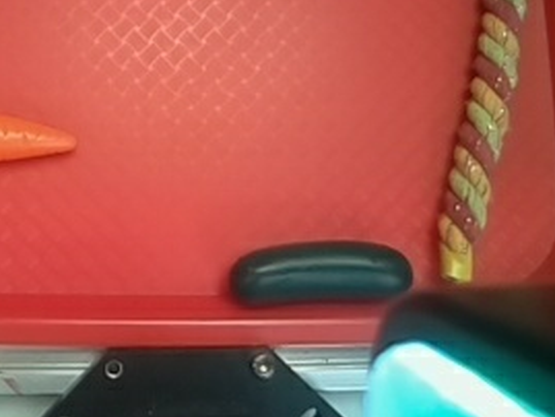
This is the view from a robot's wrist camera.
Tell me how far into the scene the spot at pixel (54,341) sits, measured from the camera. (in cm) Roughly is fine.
Roughly 26 centimetres.

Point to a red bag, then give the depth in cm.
I can't see the red bag here.

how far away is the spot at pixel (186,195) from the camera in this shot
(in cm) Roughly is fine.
Roughly 29 centimetres.

